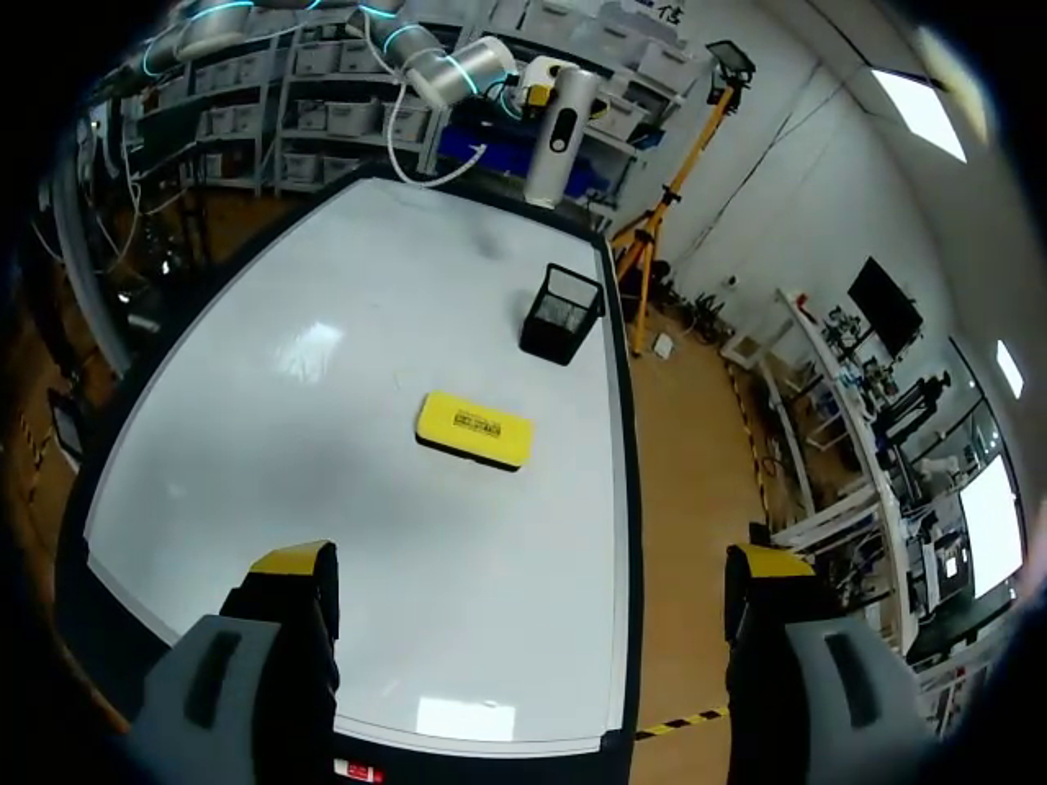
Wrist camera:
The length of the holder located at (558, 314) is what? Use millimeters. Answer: 119
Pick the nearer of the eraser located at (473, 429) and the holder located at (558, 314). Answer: eraser
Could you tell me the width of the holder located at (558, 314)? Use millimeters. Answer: 75
